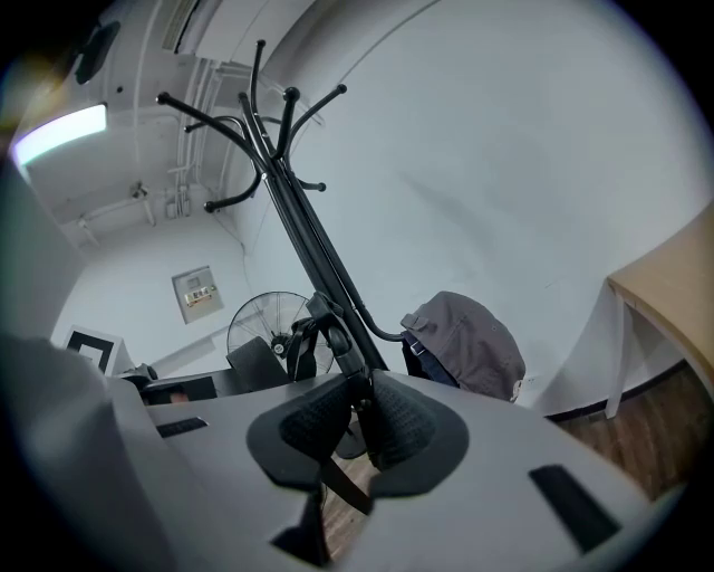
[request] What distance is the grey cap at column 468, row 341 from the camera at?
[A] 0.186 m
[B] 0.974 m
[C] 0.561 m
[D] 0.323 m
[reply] A
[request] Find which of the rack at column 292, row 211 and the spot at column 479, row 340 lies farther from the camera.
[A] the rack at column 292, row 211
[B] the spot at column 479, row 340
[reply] A
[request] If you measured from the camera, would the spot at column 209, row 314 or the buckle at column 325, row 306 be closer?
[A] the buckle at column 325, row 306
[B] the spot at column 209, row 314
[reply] A
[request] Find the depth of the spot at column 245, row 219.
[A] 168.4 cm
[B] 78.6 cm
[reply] A
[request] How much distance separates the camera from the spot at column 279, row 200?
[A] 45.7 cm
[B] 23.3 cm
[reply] B
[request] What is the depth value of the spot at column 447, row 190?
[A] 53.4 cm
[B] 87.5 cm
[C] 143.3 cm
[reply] A
